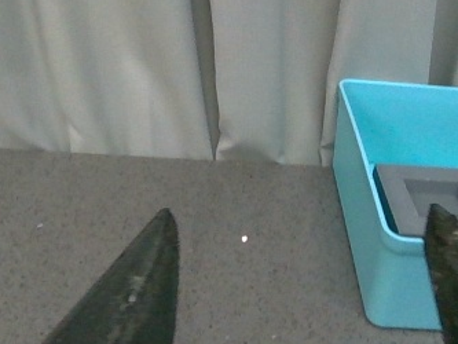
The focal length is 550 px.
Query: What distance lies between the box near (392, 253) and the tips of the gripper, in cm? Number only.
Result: 30
